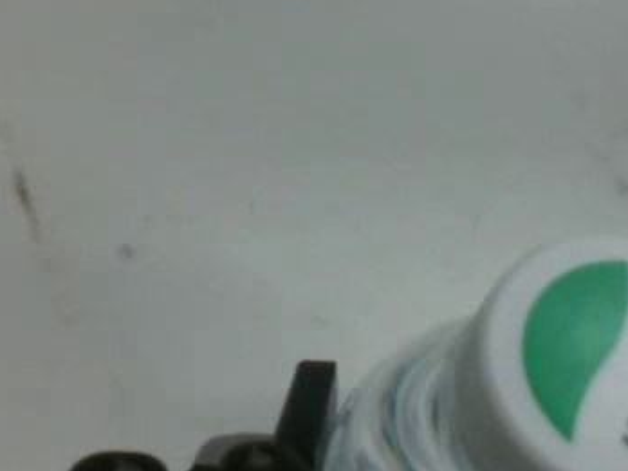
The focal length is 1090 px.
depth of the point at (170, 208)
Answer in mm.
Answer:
515mm
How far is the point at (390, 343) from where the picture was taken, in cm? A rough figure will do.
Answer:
48cm
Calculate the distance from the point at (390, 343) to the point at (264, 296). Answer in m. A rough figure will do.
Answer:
0.06m
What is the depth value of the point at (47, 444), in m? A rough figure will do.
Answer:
0.46m
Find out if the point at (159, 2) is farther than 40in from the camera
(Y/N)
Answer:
N
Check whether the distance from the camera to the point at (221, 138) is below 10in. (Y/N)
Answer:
N
